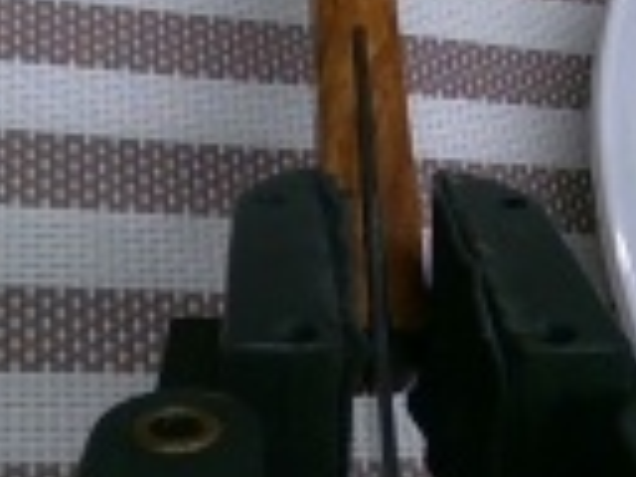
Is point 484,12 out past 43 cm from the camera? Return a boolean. false
